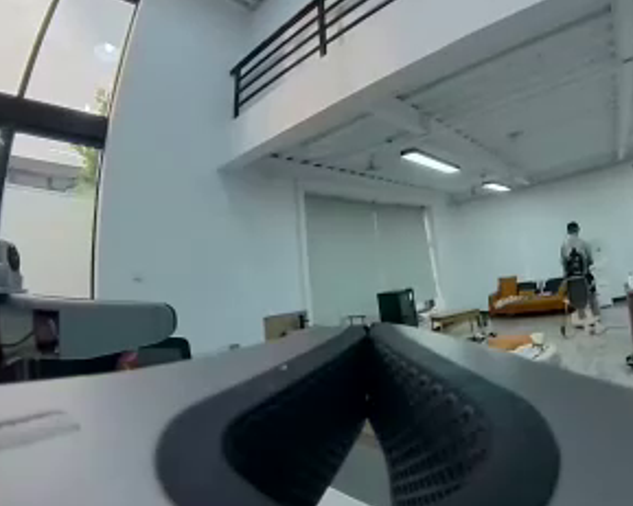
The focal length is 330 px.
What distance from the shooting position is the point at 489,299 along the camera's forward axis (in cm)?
576.0

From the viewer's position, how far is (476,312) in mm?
5577

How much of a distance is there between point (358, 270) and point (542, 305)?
331.8 cm

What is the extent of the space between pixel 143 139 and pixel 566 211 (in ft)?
20.321

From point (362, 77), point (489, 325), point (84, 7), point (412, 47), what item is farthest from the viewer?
point (489, 325)

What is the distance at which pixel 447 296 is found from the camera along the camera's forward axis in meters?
5.789

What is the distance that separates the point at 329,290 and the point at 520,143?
3148 mm

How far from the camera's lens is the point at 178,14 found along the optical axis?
10.478 ft

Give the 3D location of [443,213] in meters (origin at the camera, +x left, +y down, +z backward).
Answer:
(-2.303, -0.659, -5.716)

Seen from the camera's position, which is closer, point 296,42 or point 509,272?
point 296,42

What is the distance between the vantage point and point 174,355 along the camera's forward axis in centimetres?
126.4

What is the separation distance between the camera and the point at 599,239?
4301mm

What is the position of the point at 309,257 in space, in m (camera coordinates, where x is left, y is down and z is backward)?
(0.086, 0.059, -4.324)

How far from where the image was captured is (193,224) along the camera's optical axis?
335.0cm

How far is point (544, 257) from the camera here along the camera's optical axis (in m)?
5.013

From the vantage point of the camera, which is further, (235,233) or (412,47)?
(235,233)

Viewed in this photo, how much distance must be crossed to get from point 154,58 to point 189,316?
2712 millimetres

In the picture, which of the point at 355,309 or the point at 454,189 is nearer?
the point at 355,309

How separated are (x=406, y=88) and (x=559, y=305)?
4.749m

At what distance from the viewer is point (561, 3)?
1048 millimetres

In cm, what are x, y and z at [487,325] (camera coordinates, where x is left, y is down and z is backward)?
(-292.8, 138.8, -545.3)

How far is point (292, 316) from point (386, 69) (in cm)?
295.1

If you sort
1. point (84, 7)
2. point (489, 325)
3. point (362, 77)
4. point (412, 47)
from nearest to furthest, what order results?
1. point (412, 47)
2. point (362, 77)
3. point (84, 7)
4. point (489, 325)
